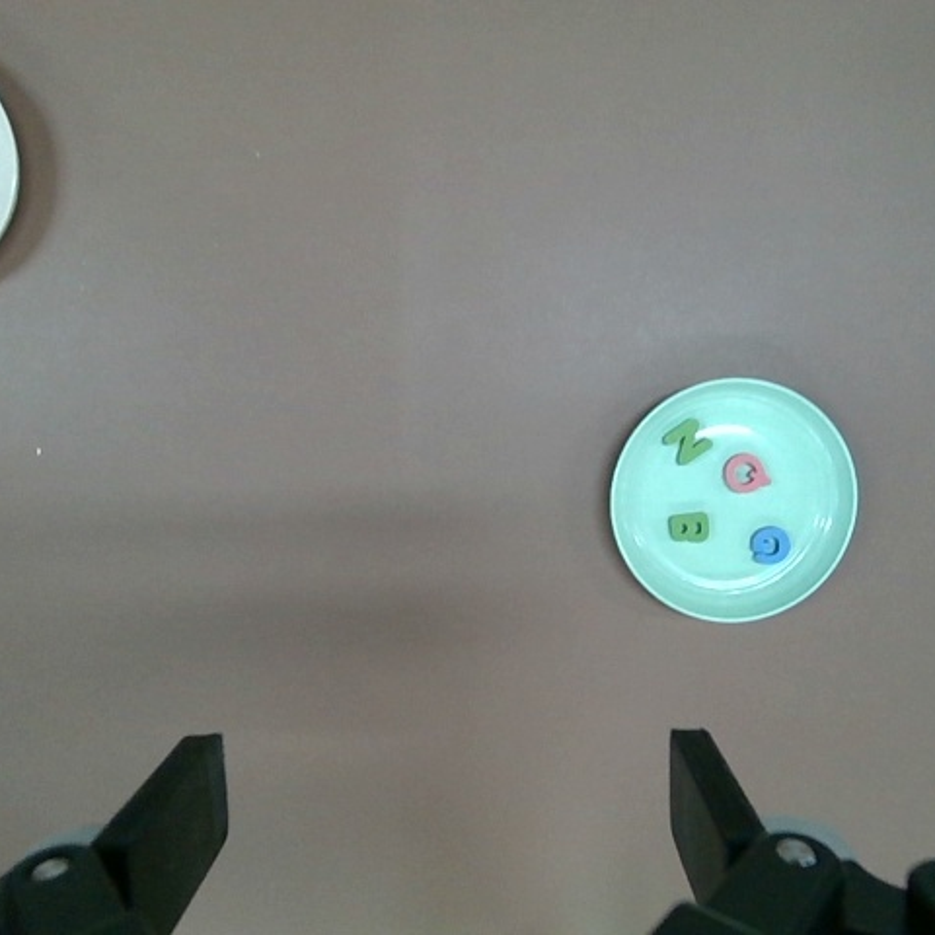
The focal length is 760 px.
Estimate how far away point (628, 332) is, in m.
0.617
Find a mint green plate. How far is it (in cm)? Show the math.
Pixel: (733, 491)
Edge pixels: (612, 500), (856, 500)
Size in pixels = 856 - 612 = 244 px
Physical size: about 19.7 cm
Distance = focal length * physical size / size in pixels = 760 * 19.7 / 244 = 61.4 cm
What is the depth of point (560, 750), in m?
0.653
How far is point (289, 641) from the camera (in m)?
0.651
